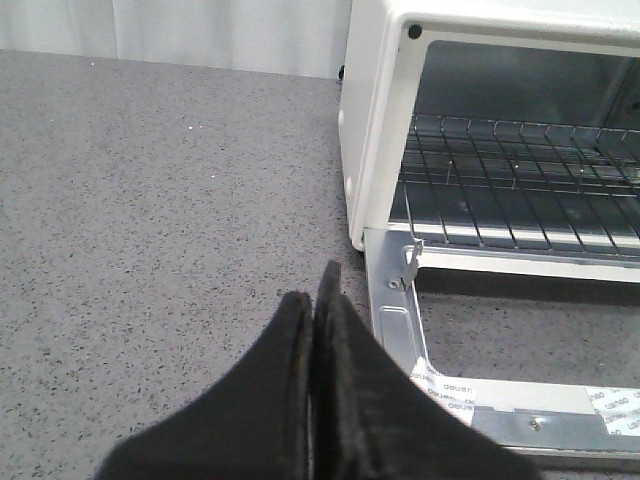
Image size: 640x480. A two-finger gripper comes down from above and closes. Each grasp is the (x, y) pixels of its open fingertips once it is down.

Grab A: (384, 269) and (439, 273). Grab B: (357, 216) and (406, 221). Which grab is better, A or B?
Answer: A

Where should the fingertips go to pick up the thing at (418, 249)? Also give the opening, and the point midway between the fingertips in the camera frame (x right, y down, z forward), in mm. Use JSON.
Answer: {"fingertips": [[392, 269], [431, 275]], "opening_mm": 26, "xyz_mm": [61, 36, 326]}

